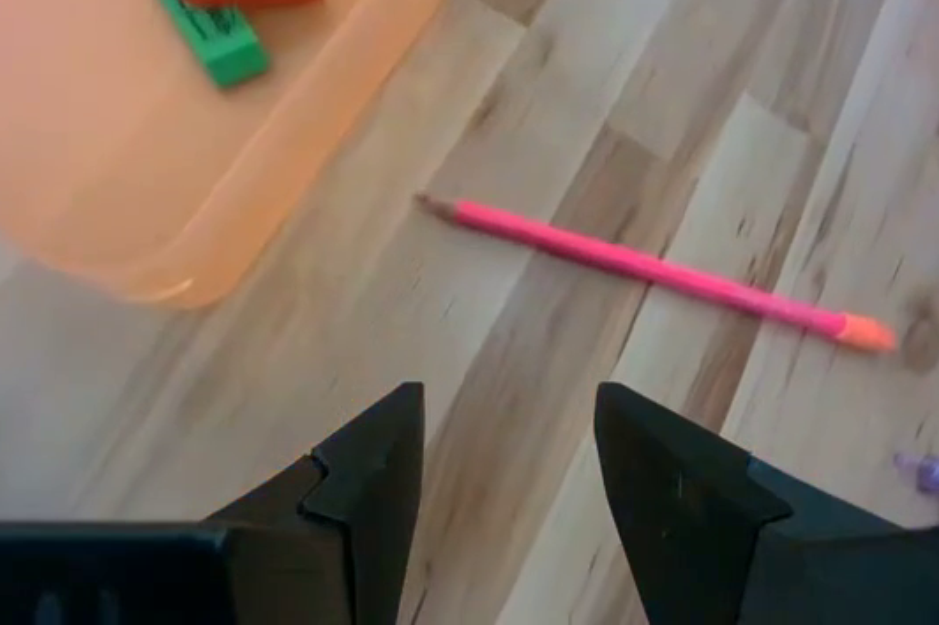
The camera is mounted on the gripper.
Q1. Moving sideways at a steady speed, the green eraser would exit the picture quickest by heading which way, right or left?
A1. Left.

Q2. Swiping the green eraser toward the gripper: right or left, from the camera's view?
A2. Right.

